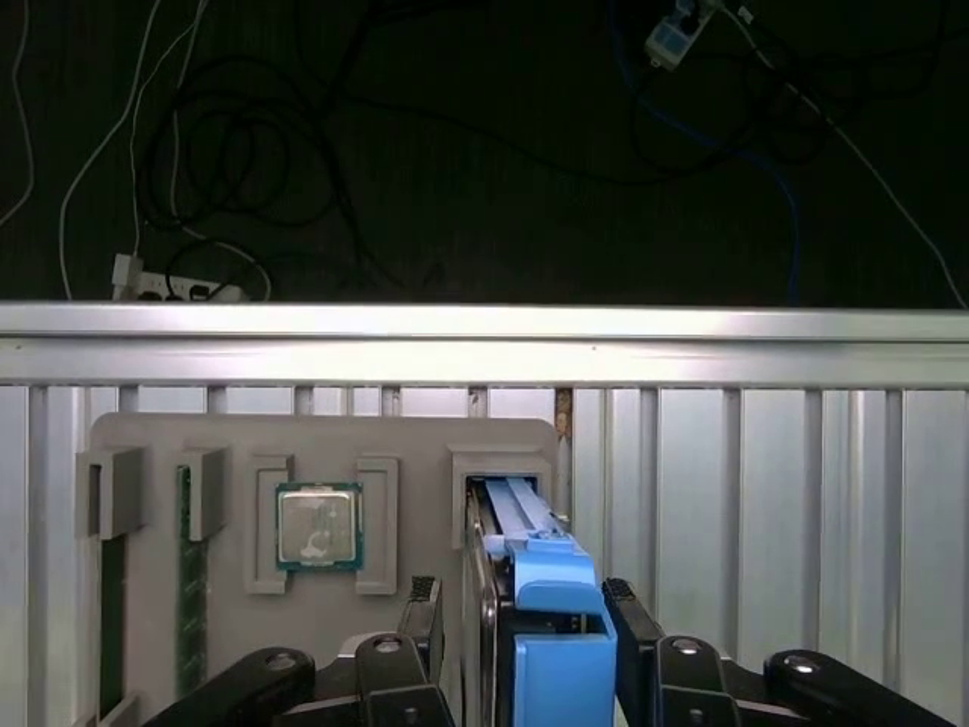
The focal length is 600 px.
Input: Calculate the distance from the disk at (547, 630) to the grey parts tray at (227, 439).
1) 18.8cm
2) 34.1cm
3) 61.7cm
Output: 1
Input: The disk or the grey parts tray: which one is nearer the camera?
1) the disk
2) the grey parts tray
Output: 1
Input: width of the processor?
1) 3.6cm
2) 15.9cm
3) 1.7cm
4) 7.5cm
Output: 1
